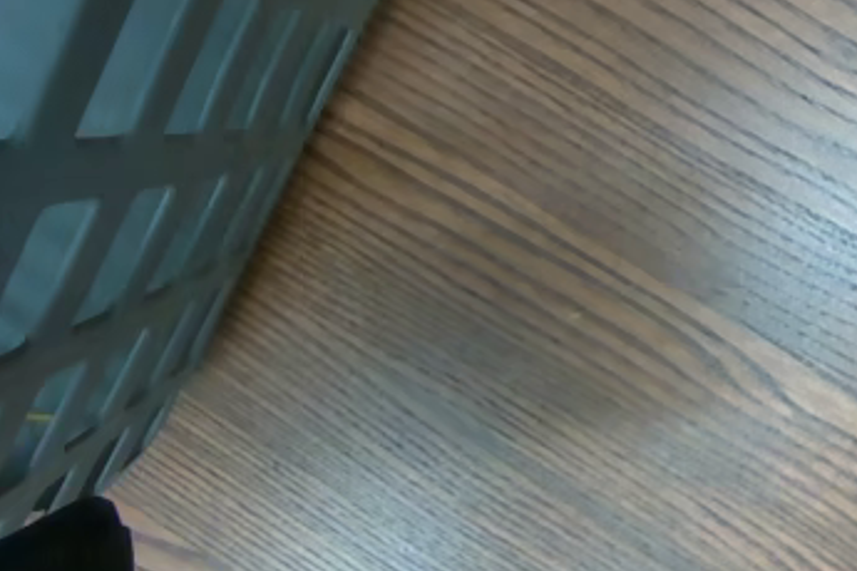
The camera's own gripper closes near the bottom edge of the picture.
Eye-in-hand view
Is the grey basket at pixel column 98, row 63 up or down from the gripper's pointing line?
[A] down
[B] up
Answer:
B
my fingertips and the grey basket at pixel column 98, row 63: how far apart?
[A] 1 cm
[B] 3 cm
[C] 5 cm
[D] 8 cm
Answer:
D
